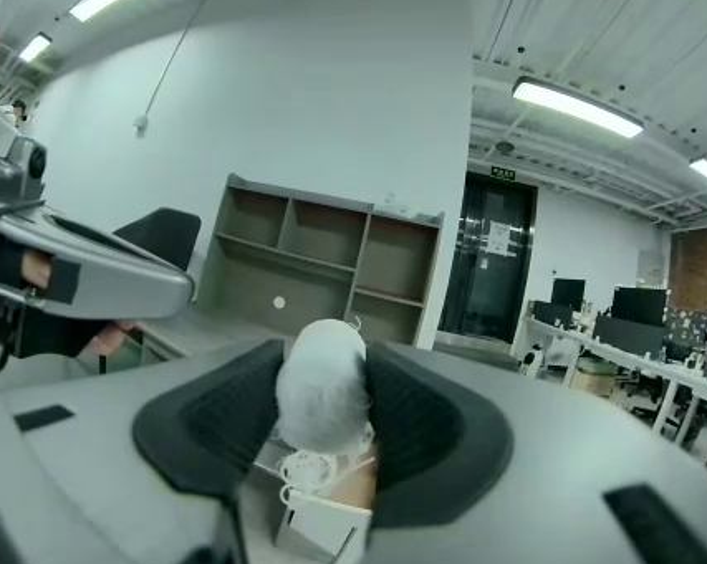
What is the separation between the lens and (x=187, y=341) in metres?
0.701

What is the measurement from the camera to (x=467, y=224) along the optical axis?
3510 mm

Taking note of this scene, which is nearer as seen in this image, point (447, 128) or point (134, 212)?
point (447, 128)

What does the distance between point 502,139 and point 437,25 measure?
1.825m

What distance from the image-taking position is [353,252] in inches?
39.31

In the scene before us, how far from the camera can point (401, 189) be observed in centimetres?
94.9

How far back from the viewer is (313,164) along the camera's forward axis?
3.213 ft

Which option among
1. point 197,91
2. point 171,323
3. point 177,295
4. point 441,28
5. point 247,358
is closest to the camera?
point 247,358

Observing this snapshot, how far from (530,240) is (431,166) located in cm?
332.6

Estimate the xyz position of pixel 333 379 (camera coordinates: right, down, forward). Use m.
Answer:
(-0.007, 0.037, 0.096)

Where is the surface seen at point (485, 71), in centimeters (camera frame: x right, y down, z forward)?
(113.7, -161.2, 144.7)

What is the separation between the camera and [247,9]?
36.43 inches

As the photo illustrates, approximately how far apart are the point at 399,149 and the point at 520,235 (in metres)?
3.387

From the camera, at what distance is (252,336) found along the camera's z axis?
35.82 inches

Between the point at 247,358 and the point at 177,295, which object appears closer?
the point at 247,358

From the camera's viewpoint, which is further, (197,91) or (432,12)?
(197,91)

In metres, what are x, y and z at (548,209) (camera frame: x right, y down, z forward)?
(2.955, -0.932, 3.161)

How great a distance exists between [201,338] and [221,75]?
4.627ft

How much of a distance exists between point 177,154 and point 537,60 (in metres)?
2.693

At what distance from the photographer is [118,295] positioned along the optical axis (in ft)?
0.285

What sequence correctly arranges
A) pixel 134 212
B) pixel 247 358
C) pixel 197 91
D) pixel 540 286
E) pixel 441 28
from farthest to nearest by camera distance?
pixel 540 286, pixel 134 212, pixel 197 91, pixel 441 28, pixel 247 358

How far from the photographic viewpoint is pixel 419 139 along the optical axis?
920 mm

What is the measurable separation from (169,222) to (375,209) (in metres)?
0.784
